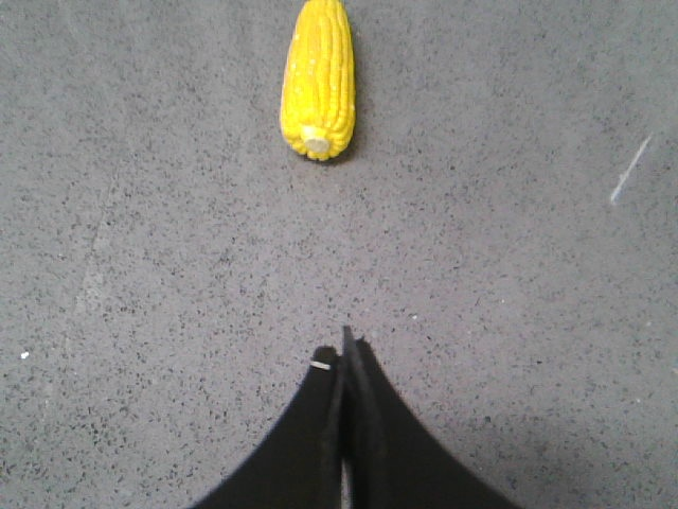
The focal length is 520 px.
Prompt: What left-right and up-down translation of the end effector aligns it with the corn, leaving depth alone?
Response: 1.6 centimetres left, 4.7 centimetres up

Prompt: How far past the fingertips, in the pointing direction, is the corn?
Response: 26.8 centimetres

